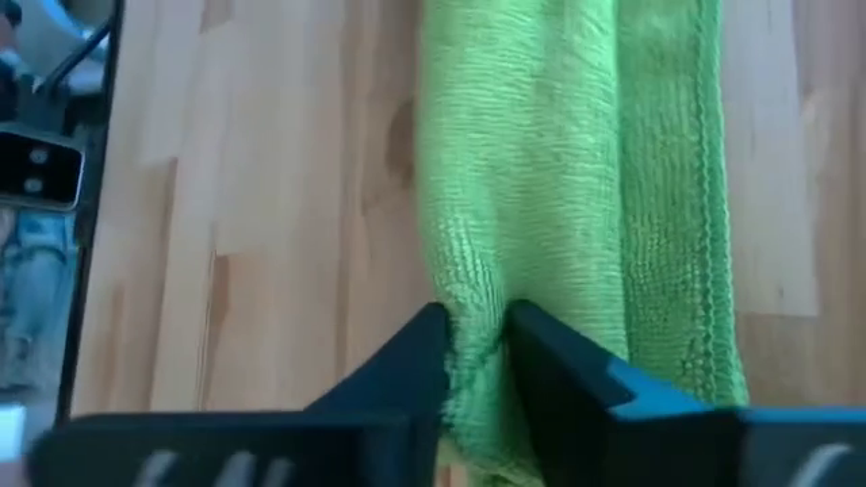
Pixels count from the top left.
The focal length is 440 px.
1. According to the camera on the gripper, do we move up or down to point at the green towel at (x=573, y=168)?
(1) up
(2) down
(1) up
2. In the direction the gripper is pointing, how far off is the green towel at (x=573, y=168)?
0.008 m
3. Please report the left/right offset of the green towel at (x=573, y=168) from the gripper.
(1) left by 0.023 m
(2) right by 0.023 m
(2) right by 0.023 m
